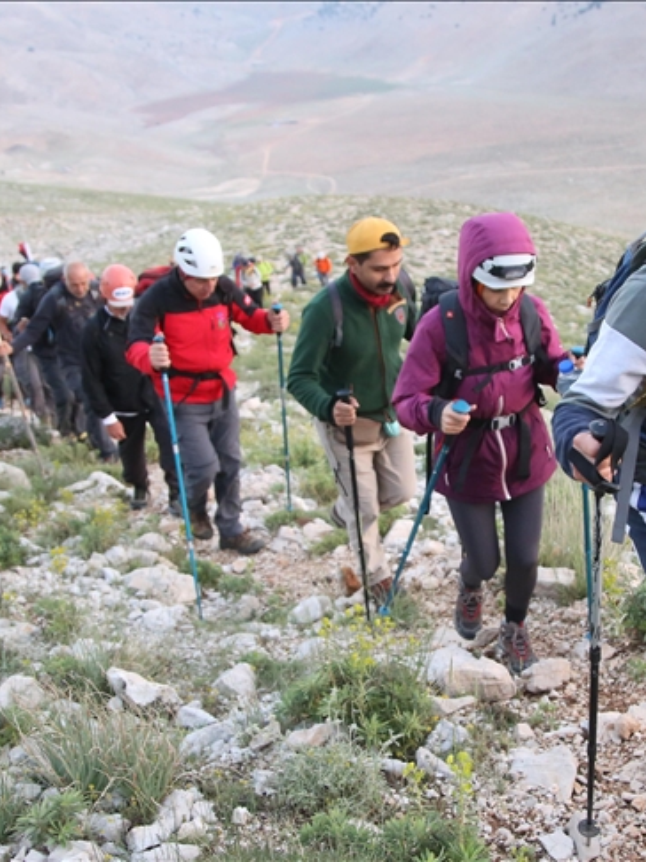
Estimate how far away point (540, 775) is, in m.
4.094
